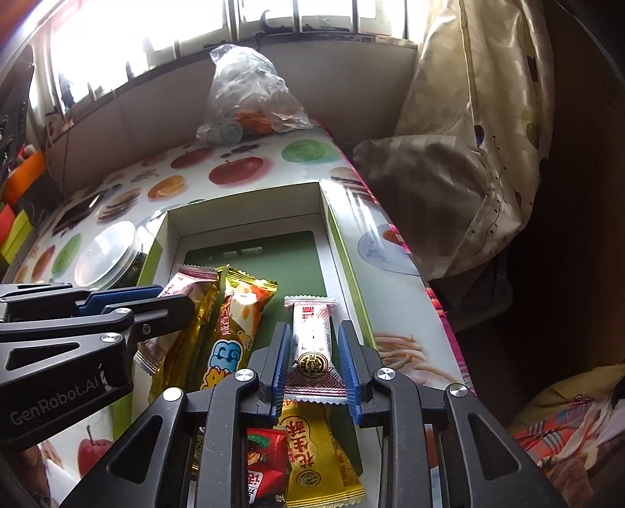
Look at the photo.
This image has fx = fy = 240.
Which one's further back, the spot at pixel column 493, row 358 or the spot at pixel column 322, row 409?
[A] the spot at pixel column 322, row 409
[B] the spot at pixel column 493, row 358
B

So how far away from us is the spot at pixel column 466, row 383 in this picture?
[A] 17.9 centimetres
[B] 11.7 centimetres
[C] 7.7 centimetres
B

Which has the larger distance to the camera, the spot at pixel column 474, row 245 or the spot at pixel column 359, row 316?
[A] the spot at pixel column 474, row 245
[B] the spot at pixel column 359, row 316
A

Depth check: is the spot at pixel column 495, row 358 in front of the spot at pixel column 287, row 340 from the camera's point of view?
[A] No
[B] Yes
A

